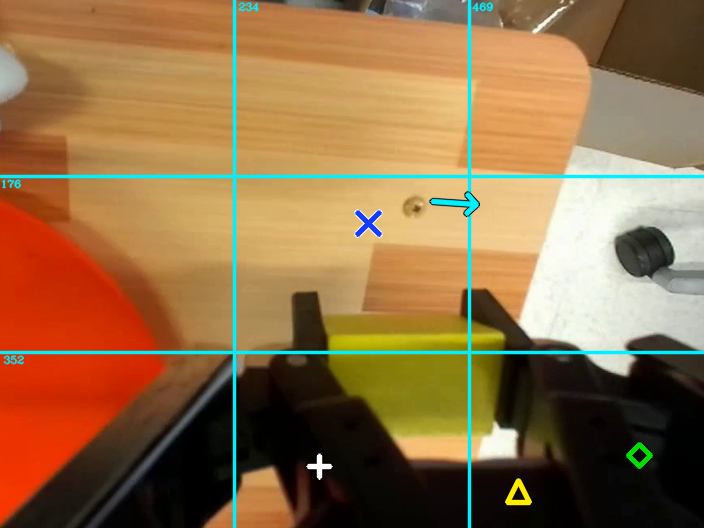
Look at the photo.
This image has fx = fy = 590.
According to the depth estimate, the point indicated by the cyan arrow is 9 in from the camera.
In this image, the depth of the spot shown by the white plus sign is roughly 4 in.
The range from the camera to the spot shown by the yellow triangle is 4 in.
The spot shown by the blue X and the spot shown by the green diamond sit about 5 in from each other.
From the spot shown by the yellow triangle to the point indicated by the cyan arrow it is 5 in.
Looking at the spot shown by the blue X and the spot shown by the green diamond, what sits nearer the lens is the spot shown by the green diamond.
